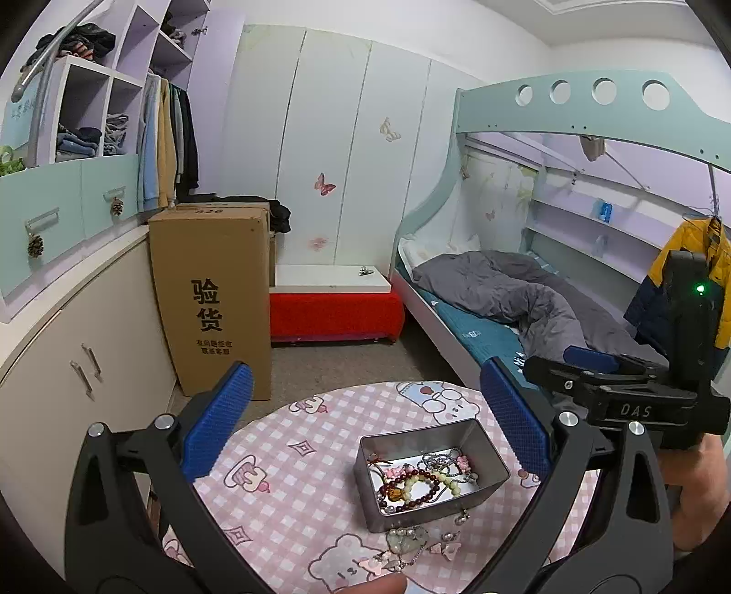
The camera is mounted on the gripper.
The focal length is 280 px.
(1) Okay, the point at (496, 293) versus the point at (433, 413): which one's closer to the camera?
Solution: point at (433, 413)
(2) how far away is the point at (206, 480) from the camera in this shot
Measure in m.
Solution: 0.21
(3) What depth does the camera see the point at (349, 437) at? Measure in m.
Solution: 0.32
